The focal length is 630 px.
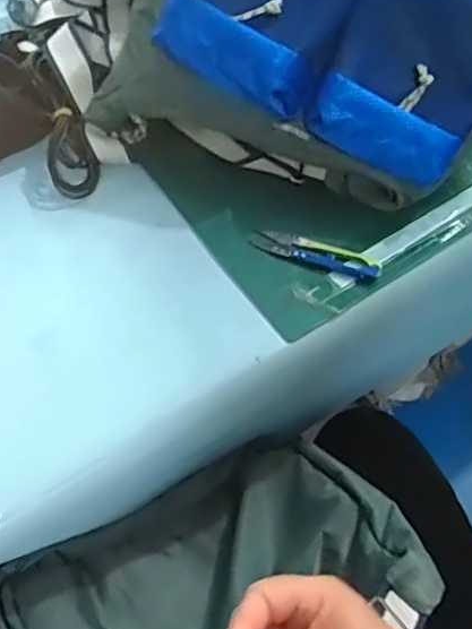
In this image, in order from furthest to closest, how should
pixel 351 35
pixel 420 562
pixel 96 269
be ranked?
pixel 96 269 → pixel 351 35 → pixel 420 562

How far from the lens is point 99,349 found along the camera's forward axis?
1.783 ft

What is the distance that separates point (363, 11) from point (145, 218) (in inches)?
10.68

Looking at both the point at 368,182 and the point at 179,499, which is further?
the point at 179,499

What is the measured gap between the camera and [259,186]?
607 millimetres

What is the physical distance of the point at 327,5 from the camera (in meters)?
0.514

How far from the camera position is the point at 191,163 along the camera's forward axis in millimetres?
622

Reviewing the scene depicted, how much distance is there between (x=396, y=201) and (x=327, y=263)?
0.093 meters

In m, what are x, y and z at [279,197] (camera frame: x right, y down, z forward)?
(0.043, -0.115, 0.604)

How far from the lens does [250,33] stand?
51.4cm

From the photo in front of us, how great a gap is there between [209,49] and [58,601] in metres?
0.475

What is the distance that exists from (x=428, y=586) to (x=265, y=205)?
1.135 ft

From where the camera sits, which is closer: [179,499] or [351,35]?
[351,35]

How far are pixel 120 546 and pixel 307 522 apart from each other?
17.2 cm

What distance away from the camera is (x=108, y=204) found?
606 millimetres

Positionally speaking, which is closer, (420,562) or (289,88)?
(420,562)

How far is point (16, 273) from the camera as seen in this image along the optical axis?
22.64 inches

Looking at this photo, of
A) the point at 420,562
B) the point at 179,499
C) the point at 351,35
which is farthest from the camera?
the point at 179,499

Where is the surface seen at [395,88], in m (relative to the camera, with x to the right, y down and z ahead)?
(0.142, -0.201, 0.535)

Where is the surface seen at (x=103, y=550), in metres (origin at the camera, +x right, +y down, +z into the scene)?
(-0.117, 0.210, 0.592)

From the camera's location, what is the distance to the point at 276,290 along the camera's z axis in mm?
543

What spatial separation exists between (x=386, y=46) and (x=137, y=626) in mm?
526

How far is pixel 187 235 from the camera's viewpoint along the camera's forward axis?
58.1 centimetres
